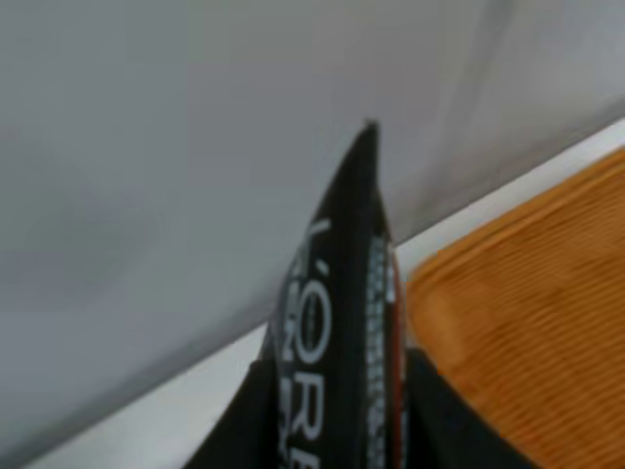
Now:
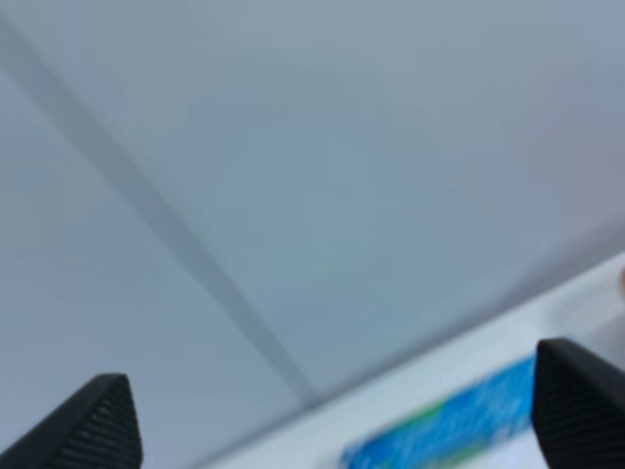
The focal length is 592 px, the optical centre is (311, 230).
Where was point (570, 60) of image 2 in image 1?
out of view
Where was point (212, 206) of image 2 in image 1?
out of view
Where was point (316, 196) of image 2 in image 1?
out of view
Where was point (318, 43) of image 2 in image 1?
out of view
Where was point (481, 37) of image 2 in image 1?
out of view
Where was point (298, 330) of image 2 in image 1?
out of view
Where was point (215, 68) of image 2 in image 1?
out of view
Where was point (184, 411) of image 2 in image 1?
out of view
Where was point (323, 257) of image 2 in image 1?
out of view
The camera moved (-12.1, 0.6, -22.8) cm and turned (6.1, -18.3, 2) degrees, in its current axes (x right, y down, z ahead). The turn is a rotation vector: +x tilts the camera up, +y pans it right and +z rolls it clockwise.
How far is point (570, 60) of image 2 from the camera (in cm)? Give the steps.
Match in image 1: out of view, so can't triangulate
Depth ~ 48.6 cm
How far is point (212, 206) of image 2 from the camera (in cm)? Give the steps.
Match in image 1: out of view, so can't triangulate
Depth ~ 45.6 cm
